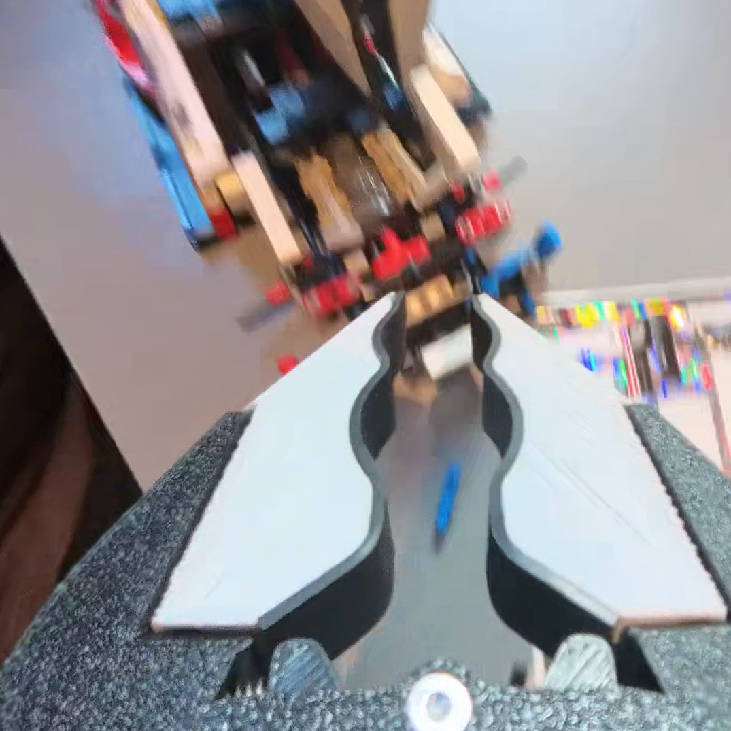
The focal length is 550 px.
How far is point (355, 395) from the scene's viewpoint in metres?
0.10

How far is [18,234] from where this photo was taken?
0.844 ft

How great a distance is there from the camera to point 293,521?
0.254ft

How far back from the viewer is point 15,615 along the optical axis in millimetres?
296

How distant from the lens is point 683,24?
0.24 meters

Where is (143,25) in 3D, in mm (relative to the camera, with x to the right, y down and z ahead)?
(-81, -128, 220)

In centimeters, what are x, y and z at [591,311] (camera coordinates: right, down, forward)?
(9.7, -2.3, 21.9)

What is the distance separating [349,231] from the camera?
0.20 m

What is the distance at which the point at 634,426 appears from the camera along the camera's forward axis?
87 mm

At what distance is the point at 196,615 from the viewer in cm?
6.7

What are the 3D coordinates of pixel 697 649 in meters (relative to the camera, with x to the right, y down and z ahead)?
(0.037, 0.032, 0.056)

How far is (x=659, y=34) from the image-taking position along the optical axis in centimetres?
24.3

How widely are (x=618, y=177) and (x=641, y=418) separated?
183 mm
